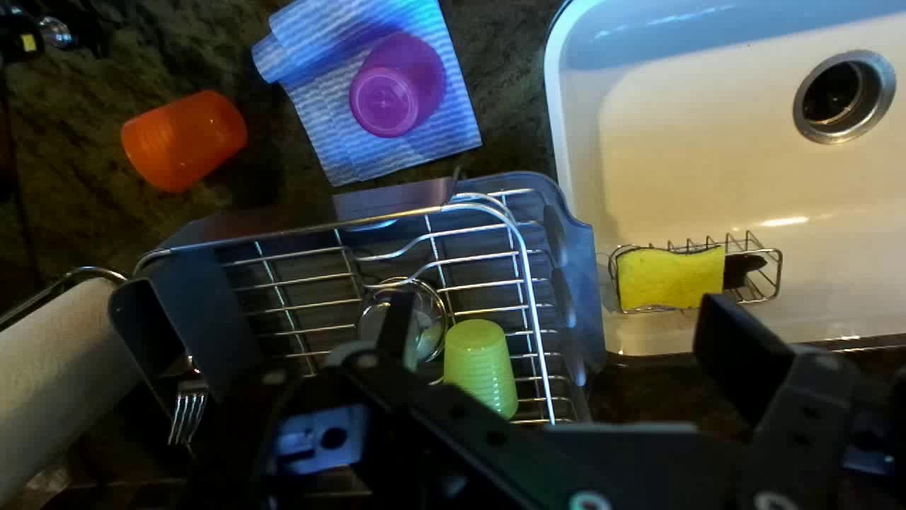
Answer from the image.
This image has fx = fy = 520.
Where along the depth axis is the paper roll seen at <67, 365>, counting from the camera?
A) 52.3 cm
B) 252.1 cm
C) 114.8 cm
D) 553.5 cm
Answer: A
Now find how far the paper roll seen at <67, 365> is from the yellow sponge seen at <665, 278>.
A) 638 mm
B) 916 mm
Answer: A
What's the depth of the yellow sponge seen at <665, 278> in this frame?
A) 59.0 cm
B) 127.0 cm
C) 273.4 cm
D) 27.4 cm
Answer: A
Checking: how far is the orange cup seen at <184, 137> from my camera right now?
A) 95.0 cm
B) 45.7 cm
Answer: B
